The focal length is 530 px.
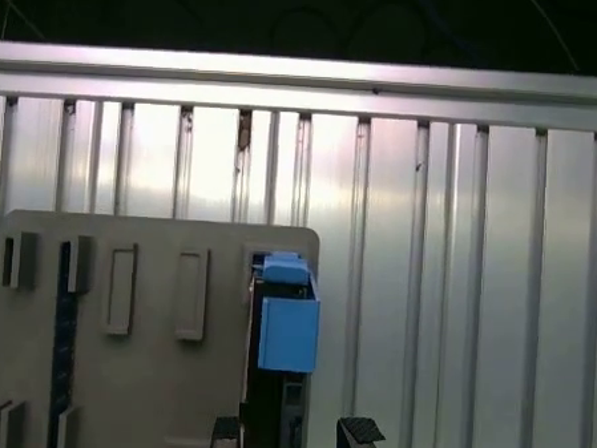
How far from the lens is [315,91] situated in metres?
0.363

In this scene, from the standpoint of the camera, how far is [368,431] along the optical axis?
0.150 metres

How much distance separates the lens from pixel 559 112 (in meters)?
0.370

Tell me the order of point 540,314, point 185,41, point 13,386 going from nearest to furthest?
point 13,386
point 540,314
point 185,41

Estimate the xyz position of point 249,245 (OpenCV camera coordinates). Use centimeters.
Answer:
(-2.9, 1.3, 31.0)

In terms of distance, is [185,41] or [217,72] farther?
[185,41]

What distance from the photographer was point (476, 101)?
0.368m

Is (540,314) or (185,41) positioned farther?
(185,41)

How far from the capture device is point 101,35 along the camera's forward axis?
117.5cm

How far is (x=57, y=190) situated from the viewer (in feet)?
1.128

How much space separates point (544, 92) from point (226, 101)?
214 millimetres

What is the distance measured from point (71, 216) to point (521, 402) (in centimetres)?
32.3

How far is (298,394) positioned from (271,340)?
23mm

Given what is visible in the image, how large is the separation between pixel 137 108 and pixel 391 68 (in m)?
0.173

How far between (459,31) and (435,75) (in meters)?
0.953

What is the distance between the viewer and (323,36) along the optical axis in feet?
3.932

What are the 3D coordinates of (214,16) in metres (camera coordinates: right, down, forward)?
(-0.190, -0.469, 1.189)

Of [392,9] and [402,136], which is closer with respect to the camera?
[402,136]

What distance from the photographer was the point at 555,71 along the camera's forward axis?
4.036 feet

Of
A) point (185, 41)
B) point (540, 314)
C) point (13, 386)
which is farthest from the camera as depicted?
point (185, 41)

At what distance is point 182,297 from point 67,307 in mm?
72

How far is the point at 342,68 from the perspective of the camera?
0.361 meters

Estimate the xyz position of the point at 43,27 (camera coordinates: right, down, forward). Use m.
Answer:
(-0.585, -0.453, 1.170)
